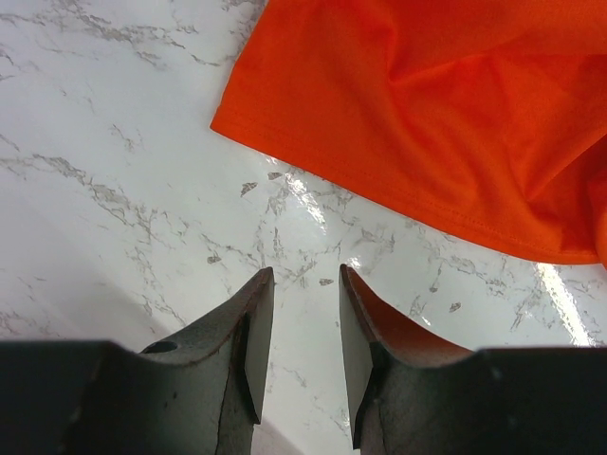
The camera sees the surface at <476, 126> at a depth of 22.4 centimeters.
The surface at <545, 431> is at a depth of 2.9 centimeters.
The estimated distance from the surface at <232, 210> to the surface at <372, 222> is 9.8 centimeters.
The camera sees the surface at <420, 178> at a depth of 23.3 centimeters.
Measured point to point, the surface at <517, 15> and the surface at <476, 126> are 6.2 centimeters apart.
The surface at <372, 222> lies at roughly 26.2 centimeters from the camera.
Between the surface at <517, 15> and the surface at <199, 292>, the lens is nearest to the surface at <517, 15>.
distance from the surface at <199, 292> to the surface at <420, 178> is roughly 18.3 centimeters
